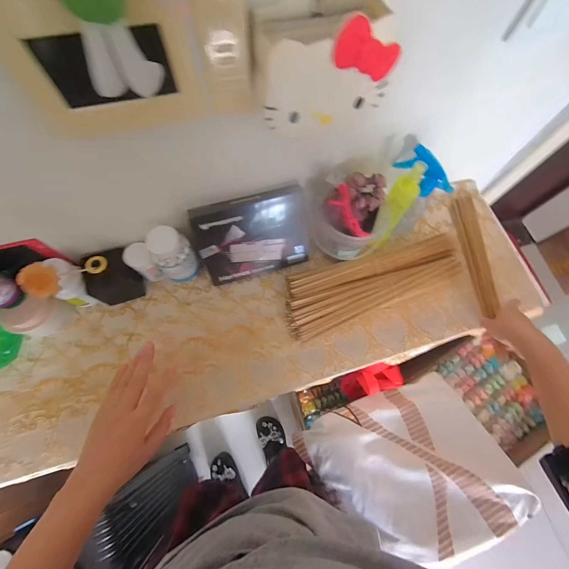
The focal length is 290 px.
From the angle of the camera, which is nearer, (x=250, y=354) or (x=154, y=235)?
(x=154, y=235)

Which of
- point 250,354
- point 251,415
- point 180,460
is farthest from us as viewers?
point 251,415

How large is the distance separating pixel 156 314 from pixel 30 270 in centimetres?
20.8

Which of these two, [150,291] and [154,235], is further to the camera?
[150,291]

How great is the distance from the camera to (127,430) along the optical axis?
348 mm

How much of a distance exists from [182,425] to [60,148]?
0.513 meters

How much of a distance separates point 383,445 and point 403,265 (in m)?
0.396

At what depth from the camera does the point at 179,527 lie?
545mm

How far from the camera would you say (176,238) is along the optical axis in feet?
1.541

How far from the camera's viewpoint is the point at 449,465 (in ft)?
2.019

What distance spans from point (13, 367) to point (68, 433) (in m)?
0.159

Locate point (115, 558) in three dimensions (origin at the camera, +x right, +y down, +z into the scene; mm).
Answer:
(-368, 594, 619)

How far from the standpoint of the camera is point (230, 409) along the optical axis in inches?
19.21

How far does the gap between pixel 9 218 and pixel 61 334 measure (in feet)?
0.732

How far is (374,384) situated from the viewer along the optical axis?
0.658 metres

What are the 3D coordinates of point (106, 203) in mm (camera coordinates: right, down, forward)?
(-361, -164, 578)

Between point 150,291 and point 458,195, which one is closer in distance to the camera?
point 150,291

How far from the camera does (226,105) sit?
296 mm

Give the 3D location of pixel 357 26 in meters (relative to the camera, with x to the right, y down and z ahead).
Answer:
(0.059, -0.207, 0.229)

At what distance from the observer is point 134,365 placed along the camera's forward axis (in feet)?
1.241

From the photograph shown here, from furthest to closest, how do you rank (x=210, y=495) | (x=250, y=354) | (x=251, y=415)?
(x=251, y=415) → (x=210, y=495) → (x=250, y=354)

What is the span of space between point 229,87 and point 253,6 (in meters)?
0.063

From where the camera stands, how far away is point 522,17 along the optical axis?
322 mm
